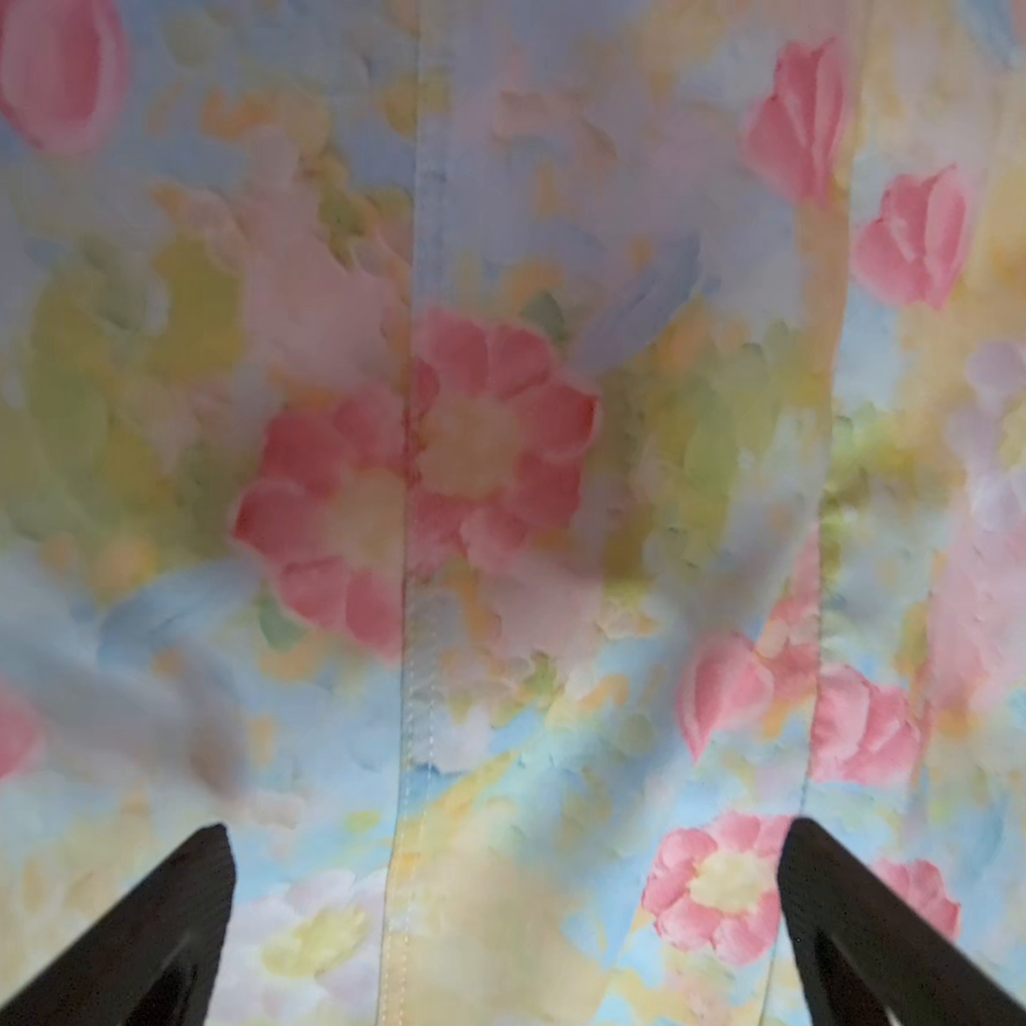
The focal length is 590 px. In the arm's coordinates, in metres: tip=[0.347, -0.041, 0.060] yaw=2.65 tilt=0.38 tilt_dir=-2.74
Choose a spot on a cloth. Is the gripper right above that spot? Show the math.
Cloth: pixel (491, 449)
Where the gripper would land: (462, 723)
Gap right in the picture ≈ 0.005 m
Gap up in the picture ≈ 0.059 m
Picture right, in the arm's axes = (cos(yaw), sin(yaw)) = (cos(2.65), sin(2.65)) = (-0.882, 0.472)
Picture up, in the arm's axes = (-sin(yaw), cos(yaw)) = (-0.472, -0.882)
Move = gap right × picture right + gap up × picture up = 0.005 × (-0.882, 0.472) + 0.059 × (-0.472, -0.882) = (-0.032, -0.050) m
Goal = tip + move = (0.347, -0.041) + (-0.032, -0.050) = (0.315, -0.091) m
Distance to move = √((-0.032)² + (-0.050)²) = 0.059 m
Lined up (within 0.02 m)? 0.059 ≥ 0.02, so no
